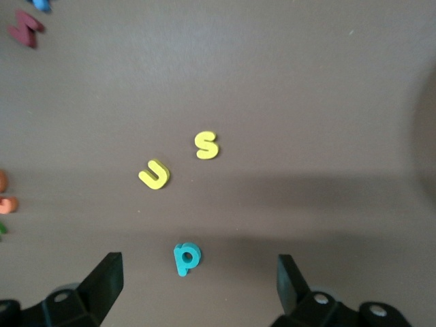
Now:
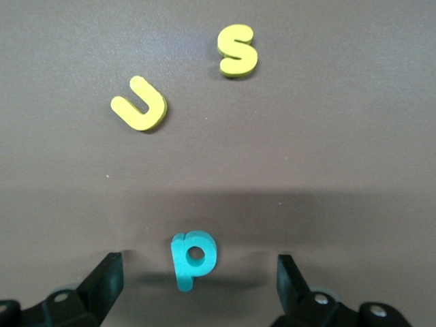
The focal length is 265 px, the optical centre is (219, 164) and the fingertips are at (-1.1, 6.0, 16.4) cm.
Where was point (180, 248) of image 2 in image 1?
[178, 253]
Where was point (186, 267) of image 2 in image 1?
[182, 263]
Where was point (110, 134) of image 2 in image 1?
[138, 190]
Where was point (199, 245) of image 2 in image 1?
[189, 251]
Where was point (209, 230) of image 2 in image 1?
[196, 242]
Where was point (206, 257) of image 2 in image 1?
[193, 258]
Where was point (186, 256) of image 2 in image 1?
[182, 257]
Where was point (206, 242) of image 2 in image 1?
[192, 250]
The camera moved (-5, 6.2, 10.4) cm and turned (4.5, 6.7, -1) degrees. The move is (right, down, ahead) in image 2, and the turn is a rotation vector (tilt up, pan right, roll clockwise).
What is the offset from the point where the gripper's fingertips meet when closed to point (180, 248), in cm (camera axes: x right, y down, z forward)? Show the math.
In image 1: (178, 253)
Lens distortion: small
Corrected for the turn = (178, 253) rotated by (-4.5, -6.7, 1) degrees = (142, 279)
Shift in x = 142 − 180 = -38 px
Pixels from centre = 142 − 219 = -77 px
Depth = (focal length × move right − pixels from centre × move ahead) / shift = (265 × (-5) − (-77) × 10.4) / (-38) = (-1325 − (-800.8)) / (-38) = -524.2 / (-38) = 13.8 cm
Right of the camera = (x − centre x) × depth / focal length = (180 − 219) × 13.8 / 265 = -2.0 cm
Down from the camera = (y − centre y) × depth / focal length = (248 − 164) × 13.8 / 265 = 4.4 cm
Offset = (right, down, depth) − fingertips = (-2.0, 4.4, 13.8) − (-1.1, 6.0, 16.4) = (-0.9, -1.6, -2.6) cm
Between the fingers? no
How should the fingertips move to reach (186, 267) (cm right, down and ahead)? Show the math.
In image 1: (182, 263)
Lens distortion: small
Corrected for the turn = (182, 263) rotated by (-4.5, -6.7, 1) degrees = (146, 289)
Shift in x = 146 − 186 = -40 px
Pixels from centre = 146 − 219 = -73 px
Depth = (focal length × move right − pixels from centre × move ahead) / shift = (265 × (-5) − (-73) × 10.4) / (-40) = (-1325 − (-759.2)) / (-40) = -565.8 / (-40) = 14.1 cm
Right of the camera = (x − centre x) × depth / focal length = (186 − 219) × 14.1 / 265 = -1.8 cm
Down from the camera = (y − centre y) × depth / focal length = (267 − 164) × 14.1 / 265 = 5.5 cm
Offset = (right, down, depth) − fingertips = (-1.8, 5.5, 14.1) − (-1.1, 6.0, 16.4) = (-0.7, -0.5, -2.3) cm
Between the fingers? yes
